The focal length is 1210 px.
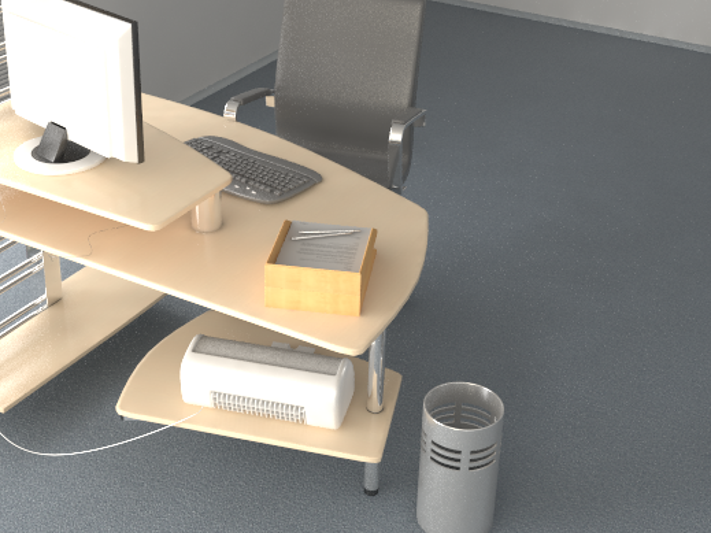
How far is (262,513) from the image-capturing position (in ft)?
11.0

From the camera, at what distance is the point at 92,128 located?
3.06 metres

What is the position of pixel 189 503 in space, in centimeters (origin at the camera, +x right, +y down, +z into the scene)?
(-45, 64, 338)

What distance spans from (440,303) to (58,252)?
5.34 ft

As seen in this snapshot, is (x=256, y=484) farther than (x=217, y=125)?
No

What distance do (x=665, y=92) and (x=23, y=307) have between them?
11.8ft

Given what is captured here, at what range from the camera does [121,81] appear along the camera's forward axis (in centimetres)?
294

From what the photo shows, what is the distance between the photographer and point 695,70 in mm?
6432

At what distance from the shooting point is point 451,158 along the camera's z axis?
5376mm

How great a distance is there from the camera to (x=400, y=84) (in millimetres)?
4014

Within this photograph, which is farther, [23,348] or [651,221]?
[651,221]

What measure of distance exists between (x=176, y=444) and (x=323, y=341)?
1007 millimetres

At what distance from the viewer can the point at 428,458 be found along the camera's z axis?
3.20 m

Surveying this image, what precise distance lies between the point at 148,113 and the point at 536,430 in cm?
156

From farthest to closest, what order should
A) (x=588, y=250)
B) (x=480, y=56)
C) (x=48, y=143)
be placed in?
(x=480, y=56), (x=588, y=250), (x=48, y=143)

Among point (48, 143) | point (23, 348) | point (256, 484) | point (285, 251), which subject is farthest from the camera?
point (23, 348)

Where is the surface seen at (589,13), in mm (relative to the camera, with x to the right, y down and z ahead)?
(1354, -1463, 6943)

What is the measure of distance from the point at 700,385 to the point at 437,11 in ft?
12.5

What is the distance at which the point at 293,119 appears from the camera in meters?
4.17

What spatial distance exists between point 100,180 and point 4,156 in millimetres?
303

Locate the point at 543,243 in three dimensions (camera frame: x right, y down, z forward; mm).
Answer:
(726, -92, 4721)

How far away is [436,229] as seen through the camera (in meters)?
4.79
